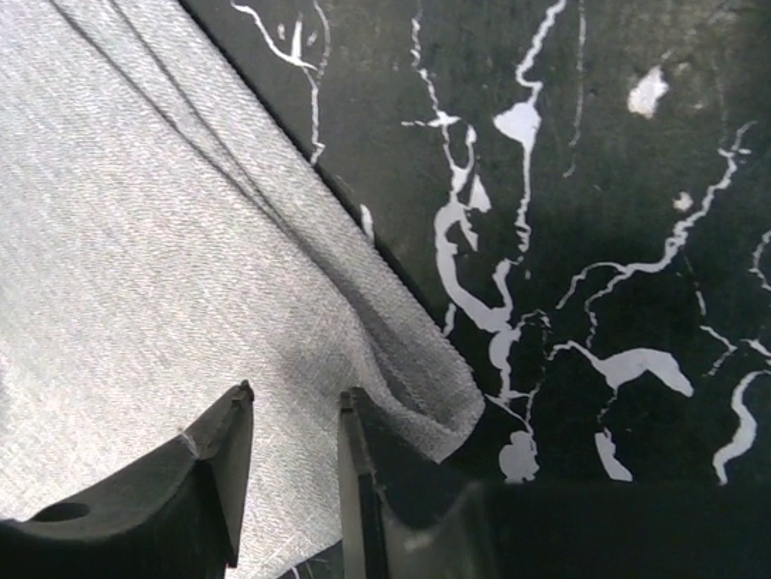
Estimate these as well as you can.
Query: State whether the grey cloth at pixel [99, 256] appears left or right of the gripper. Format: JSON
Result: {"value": "left"}
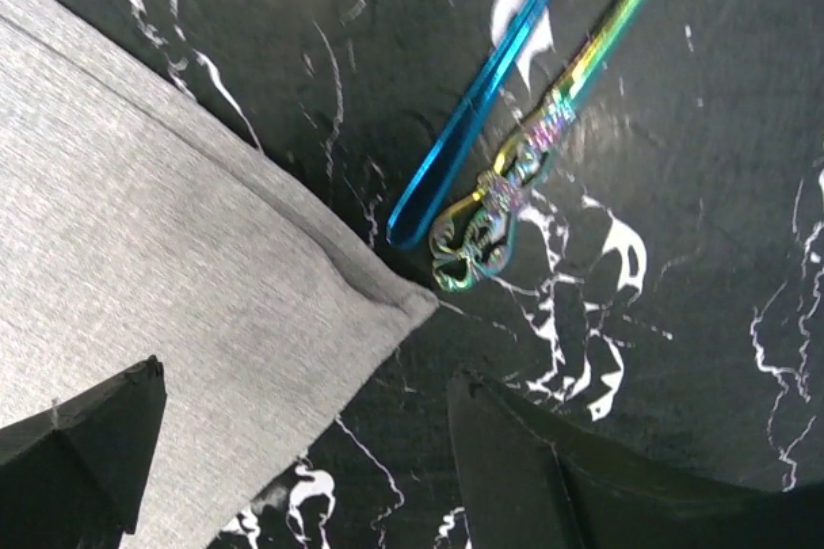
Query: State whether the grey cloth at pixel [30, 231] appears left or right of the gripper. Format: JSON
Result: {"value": "left"}
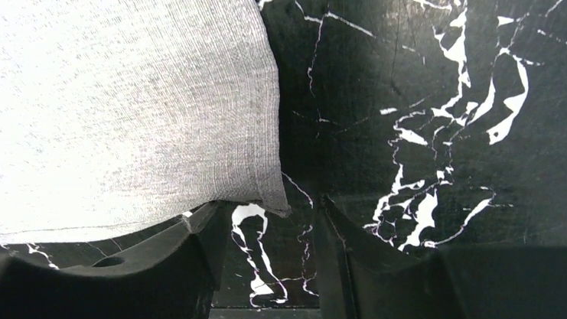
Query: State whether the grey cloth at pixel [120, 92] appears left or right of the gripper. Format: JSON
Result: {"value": "left"}
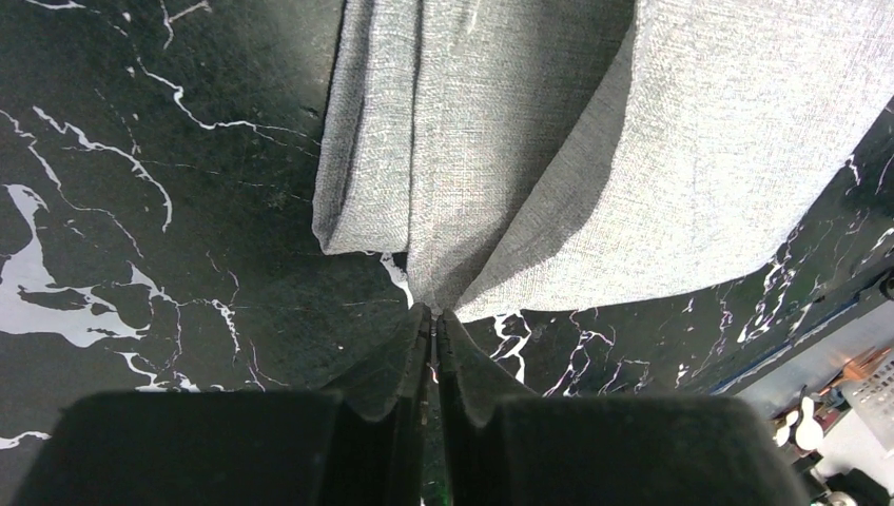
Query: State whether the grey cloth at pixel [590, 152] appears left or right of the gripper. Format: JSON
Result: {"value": "right"}
